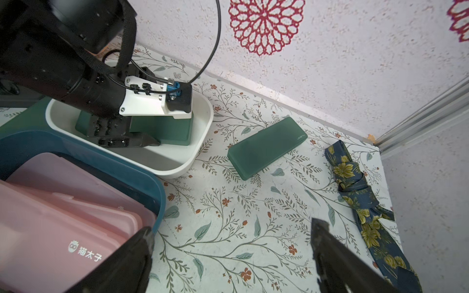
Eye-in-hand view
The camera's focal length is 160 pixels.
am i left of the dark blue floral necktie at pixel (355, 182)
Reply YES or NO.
YES
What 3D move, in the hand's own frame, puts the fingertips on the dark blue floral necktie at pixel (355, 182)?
right by 25.0 cm, then down by 12.9 cm, then forward by 20.6 cm
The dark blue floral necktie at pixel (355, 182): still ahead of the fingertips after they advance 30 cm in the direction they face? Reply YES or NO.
NO
